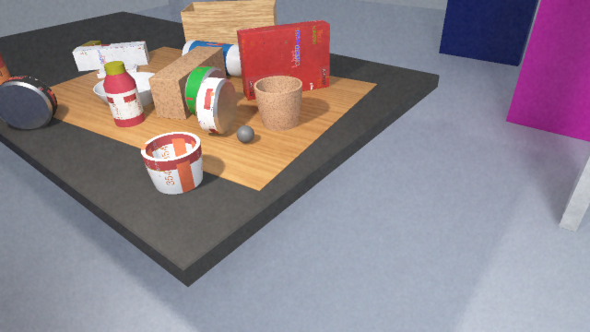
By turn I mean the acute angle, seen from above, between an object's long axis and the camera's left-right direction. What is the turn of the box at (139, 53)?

12 degrees

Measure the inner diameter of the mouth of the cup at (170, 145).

6.2 cm

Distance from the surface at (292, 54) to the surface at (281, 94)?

16.2 cm

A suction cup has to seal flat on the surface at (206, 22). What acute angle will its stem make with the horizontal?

0 degrees

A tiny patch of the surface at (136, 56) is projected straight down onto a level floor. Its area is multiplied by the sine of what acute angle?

0 degrees

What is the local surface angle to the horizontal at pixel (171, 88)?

90 degrees

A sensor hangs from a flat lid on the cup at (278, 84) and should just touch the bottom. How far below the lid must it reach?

6.3 cm

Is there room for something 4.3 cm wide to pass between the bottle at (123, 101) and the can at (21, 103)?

Yep

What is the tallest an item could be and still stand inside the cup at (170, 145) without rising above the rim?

4.5 cm

